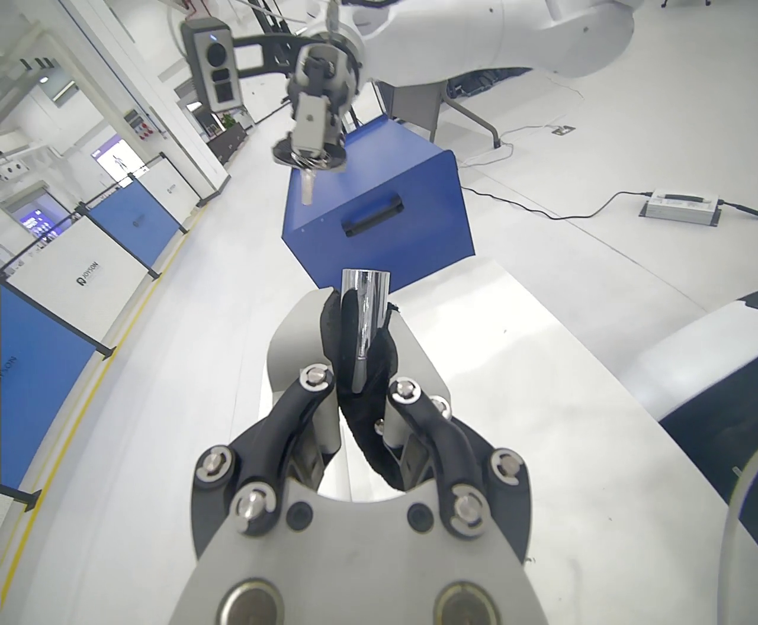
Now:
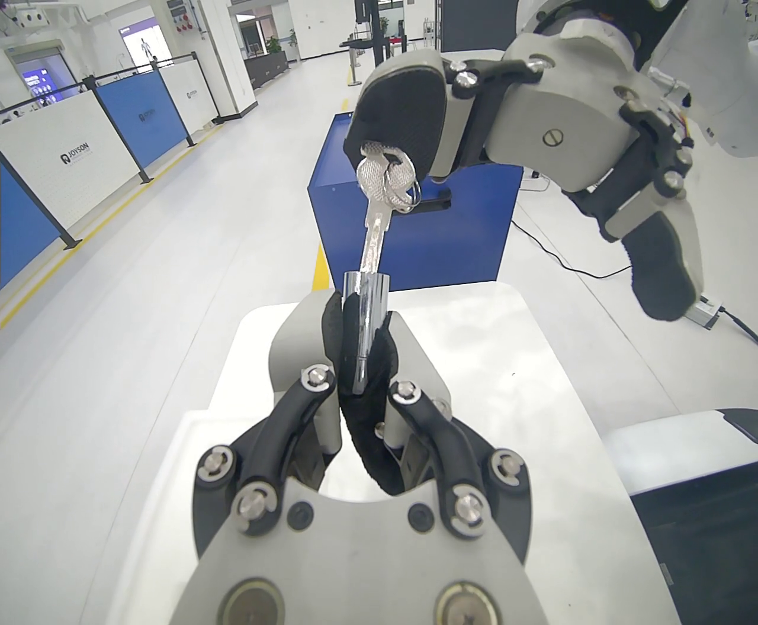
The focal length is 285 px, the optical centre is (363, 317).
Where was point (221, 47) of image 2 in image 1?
[183, 140]
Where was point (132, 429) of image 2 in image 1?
hidden
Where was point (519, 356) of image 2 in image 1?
[507, 313]
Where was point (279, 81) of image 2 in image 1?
[243, 149]
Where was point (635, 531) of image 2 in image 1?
[655, 433]
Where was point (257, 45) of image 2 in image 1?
[214, 126]
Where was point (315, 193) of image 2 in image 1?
[290, 239]
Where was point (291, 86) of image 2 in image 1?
[254, 150]
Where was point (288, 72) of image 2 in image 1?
[247, 139]
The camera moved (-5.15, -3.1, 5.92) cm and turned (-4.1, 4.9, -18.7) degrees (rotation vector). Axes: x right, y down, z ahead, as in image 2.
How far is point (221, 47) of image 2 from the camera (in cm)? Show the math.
Match in image 1: (183, 140)
Lens distortion: too large to triangulate
Depth by eye ≈ 451.1 cm
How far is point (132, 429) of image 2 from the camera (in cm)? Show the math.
Match in image 1: hidden, so can't triangulate
Depth by eye ≈ 115.2 cm
